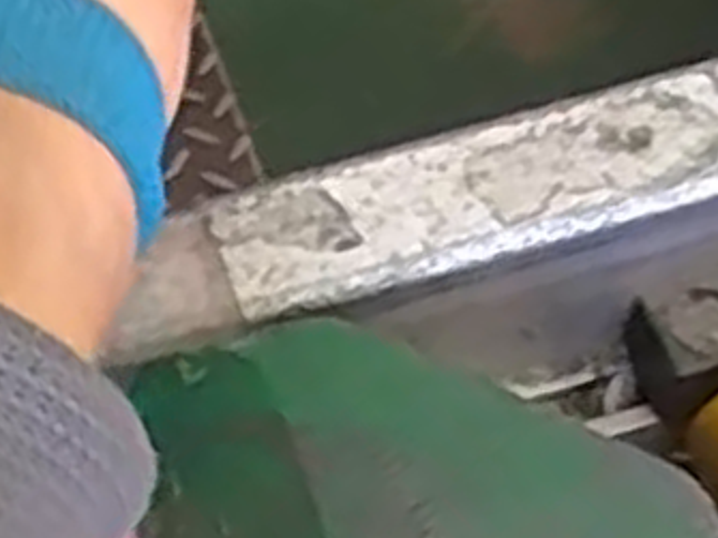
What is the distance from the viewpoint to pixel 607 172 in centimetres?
24.2

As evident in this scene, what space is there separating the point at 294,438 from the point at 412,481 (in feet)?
0.06

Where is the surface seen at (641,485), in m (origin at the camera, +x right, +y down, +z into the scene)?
(0.036, 0.028, 0.213)

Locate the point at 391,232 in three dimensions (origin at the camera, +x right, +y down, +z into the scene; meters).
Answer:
(0.005, -0.005, 0.236)

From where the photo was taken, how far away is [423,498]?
21.2 centimetres

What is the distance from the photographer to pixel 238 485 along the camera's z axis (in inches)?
8.38

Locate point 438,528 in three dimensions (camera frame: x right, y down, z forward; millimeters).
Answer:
(10, 33, 210)

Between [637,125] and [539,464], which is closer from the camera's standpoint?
[539,464]

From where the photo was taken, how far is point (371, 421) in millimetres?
217

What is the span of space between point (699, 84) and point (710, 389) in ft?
0.15

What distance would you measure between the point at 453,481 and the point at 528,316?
0.164 ft

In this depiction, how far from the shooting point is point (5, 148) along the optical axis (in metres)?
0.15

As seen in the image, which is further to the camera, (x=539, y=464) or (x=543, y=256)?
(x=543, y=256)

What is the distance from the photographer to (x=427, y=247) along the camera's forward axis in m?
0.24

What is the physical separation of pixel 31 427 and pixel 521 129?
0.409 feet

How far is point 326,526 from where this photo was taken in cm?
21.0

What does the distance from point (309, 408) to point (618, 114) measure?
0.07 metres

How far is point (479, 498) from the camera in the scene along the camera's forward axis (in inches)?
8.34

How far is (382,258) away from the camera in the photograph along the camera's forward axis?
0.23 metres
